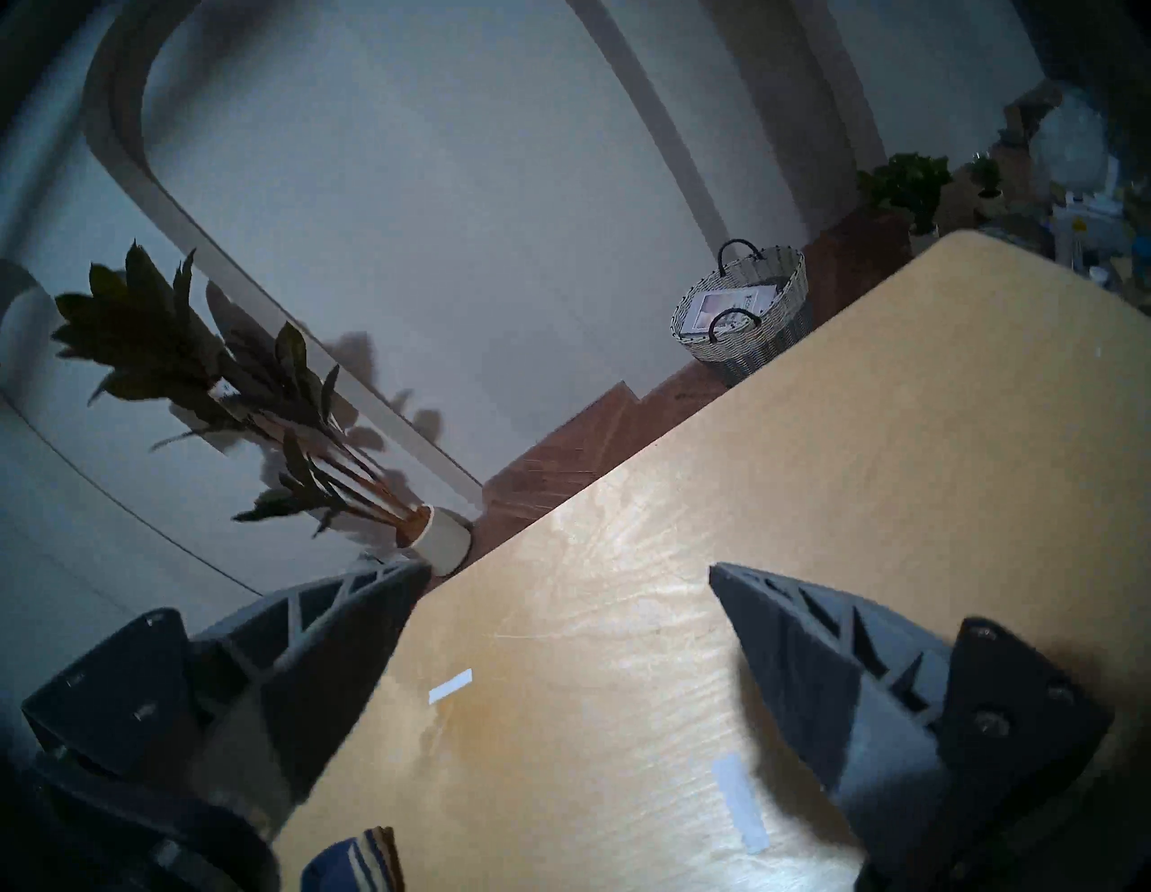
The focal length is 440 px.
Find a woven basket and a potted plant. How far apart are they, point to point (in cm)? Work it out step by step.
Woven basket: pixel (741, 342), depth: about 110.8 cm
Potted plant: pixel (249, 385), depth: about 125.5 cm
Offset across the image: about 143.4 cm
Depth offset = 125.5 - 110.8 = 14.7 cm
Total distance = sqrt(offset across the image^2 + depth offset^2) = sqrt(143.4^2 + 14.7^2) = 144.2 cm
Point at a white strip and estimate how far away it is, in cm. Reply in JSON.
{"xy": [729, 772], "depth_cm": 18.1}
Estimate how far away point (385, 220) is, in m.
1.368
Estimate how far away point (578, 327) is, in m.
1.690
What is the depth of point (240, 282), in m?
1.292
